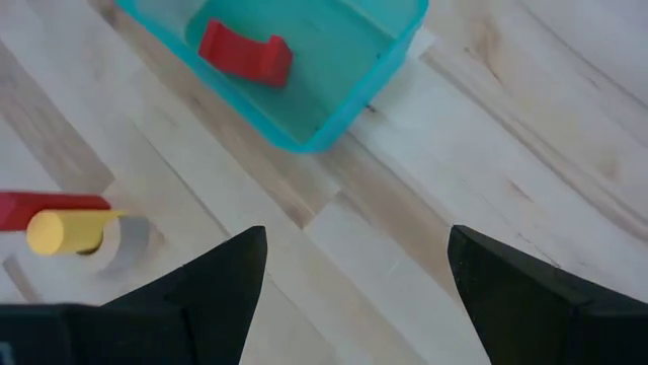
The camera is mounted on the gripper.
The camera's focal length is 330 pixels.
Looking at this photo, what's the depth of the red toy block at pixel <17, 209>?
8.3 inches.
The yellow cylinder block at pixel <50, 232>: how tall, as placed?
2.4 inches.
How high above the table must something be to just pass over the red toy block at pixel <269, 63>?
1.3 inches.
